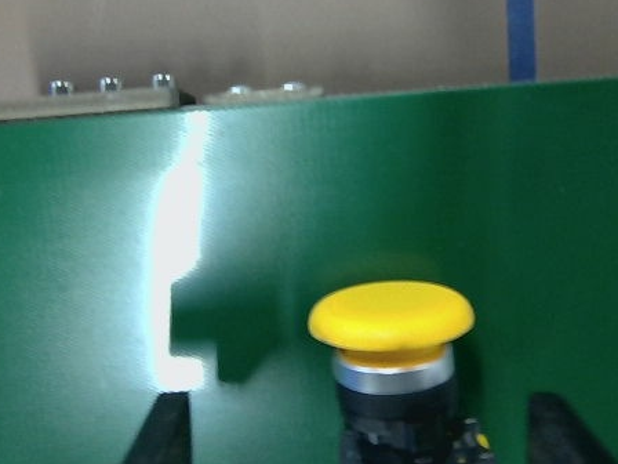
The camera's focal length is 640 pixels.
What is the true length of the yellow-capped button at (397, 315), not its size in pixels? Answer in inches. roughly 1.7in
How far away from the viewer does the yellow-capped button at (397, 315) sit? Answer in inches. roughly 6.2in
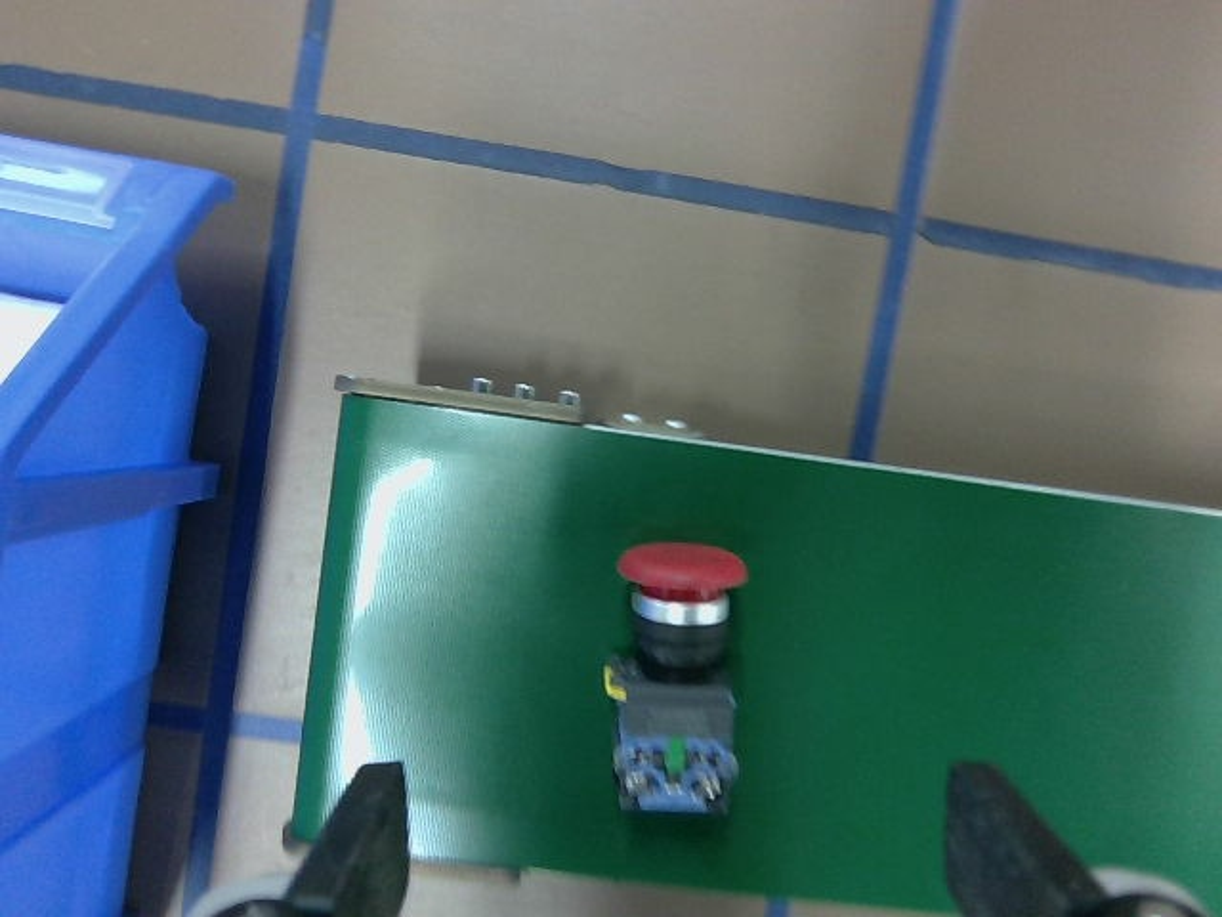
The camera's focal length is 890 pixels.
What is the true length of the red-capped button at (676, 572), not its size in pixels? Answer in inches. roughly 1.6in
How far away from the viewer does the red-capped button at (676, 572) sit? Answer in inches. roughly 11.0in
